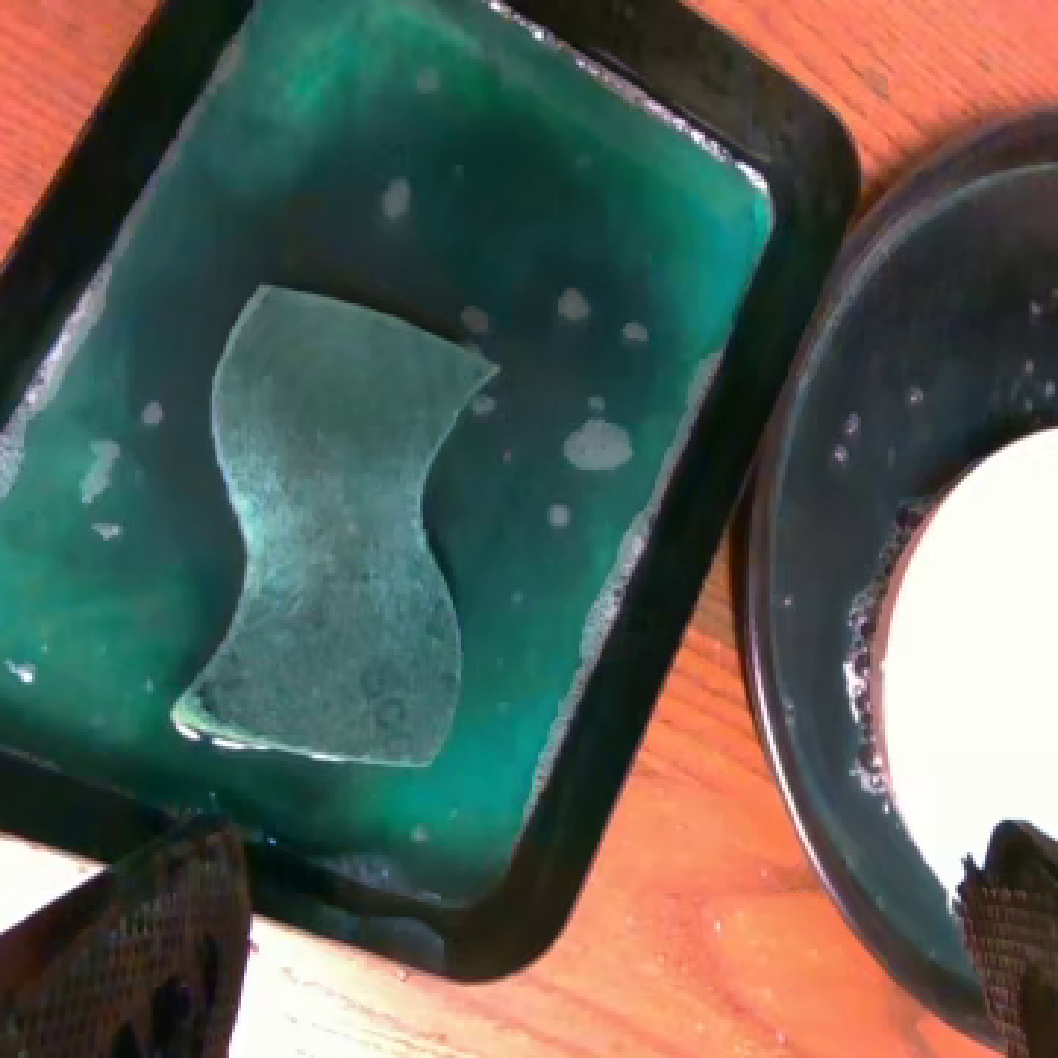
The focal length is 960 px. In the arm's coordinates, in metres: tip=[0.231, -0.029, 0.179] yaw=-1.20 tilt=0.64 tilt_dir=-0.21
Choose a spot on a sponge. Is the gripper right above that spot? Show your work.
Sponge: at (327, 680)
Going straight down, the gripper lands at: (352, 693)
Gap right in the picture ~ -0.006 m
Gap up in the picture ~ 0.003 m
Picture right, in the arm's axes = (cos(yaw), sin(yaw)) = (cos(-1.20), sin(-1.20)) = (0.362, -0.932)
Picture up, in the arm's axes = (-sin(yaw), cos(yaw)) = (0.932, 0.362)
Move = gap right * picture right + gap up * picture up = -0.006 * (0.362, -0.932) + 0.003 * (0.932, 0.362) = (0.001, 0.007) m
Goal = tip + move = (0.231, -0.029) + (0.001, 0.007) = (0.232, -0.022) m
Length of the move = sqrt(0.001**2 + 0.007**2) = 0.007 m
Lined up (within 0.02 m)? 0.007 < 0.02, so yes
